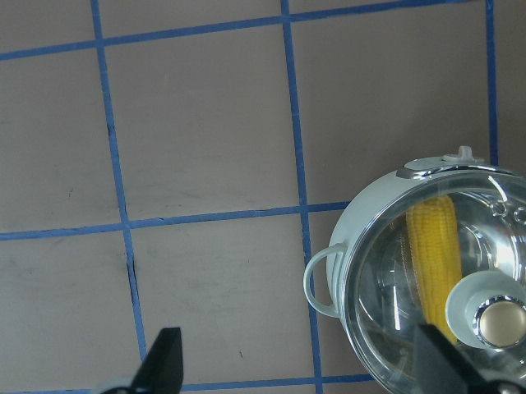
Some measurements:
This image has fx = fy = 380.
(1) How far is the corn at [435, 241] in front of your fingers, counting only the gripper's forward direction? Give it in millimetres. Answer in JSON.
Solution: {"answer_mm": 232}
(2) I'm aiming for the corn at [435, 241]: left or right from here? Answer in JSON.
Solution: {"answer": "right"}
